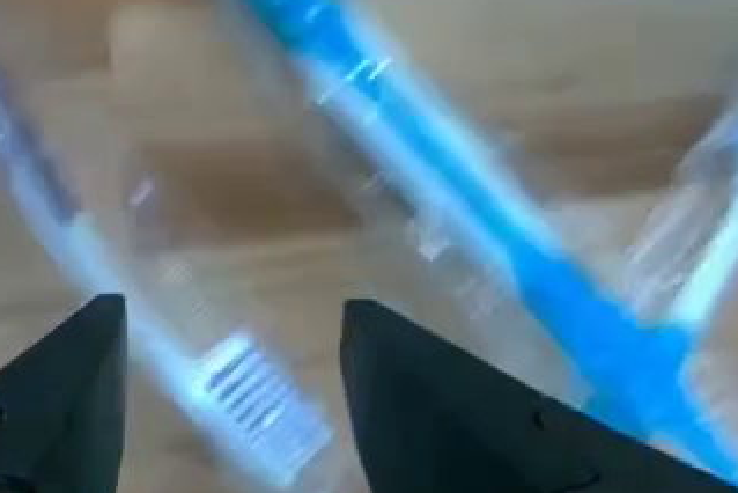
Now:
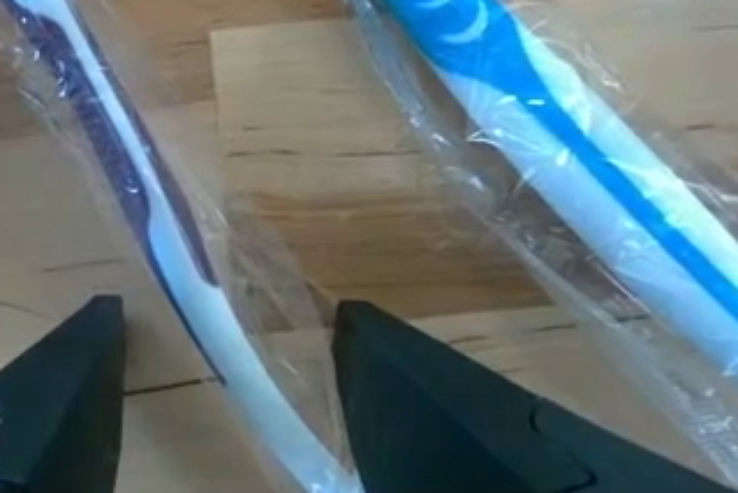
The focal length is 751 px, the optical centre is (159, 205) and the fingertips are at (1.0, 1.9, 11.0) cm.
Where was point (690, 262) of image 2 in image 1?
[463, 191]
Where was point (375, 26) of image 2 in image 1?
[237, 12]
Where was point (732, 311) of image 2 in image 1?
[492, 226]
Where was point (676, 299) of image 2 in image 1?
[453, 219]
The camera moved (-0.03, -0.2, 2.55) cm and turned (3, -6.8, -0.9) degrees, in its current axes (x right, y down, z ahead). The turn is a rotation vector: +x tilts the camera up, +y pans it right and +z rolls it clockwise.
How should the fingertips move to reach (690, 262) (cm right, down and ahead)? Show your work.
Same point in image 1: (463, 191)
Lens distortion: small
Corrected for the turn = (463, 191) rotated by (-3, 6.8, 0.9) degrees = (573, 236)
Shift in x = 573 - 690 = -117 px
Pixels from centre = 573 - 159 = 414 px
Depth = (focal length · move right - pixels from centre · move ahead) / shift = (751 · (-0.03) - 414 · 2.55) / (-117) = (-22.53 - 1055.7) / (-117) = -1078.23 / (-117) = 9.2 cm
Right of the camera = (x - centre x) · depth / focal length = (690 - 159) · 9.2 / 751 = 6.5 cm
Down from the camera = (y - centre y) · depth / focal length = (262 - 205) · 9.2 / 751 = 0.7 cm
From the fingertips = (right, down, depth) - fingertips = (6.5, 0.7, 9.2) - (1.0, 1.9, 11.0) = (5.5, -1.2, -1.8) cm
Is that point where the fingertips would close? no
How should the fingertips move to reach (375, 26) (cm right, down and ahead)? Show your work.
Same point in image 1: (237, 12)
Lens distortion: small
Corrected for the turn = (237, 12) rotated by (-3, 6.8, 0.9) degrees = (330, 52)
Shift in x = 330 - 375 = -45 px
Pixels from centre = 330 - 159 = 171 px
Depth = (focal length · move right - pixels from centre · move ahead) / shift = (751 · (-0.03) - 171 · 2.55) / (-45) = (-22.53 - 436.05) / (-45) = -458.58 / (-45) = 10.2 cm
Right of the camera = (x - centre x) · depth / focal length = (375 - 159) · 10.2 / 751 = 2.9 cm
Down from the camera = (y - centre y) · depth / focal length = (26 - 205) · 10.2 / 751 = -2.4 cm
From the fingertips = (right, down, depth) - fingertips = (2.9, -2.4, 10.2) - (1.0, 1.9, 11.0) = (1.9, -4.3, -0.8) cm
Is that point where the fingertips would close? no
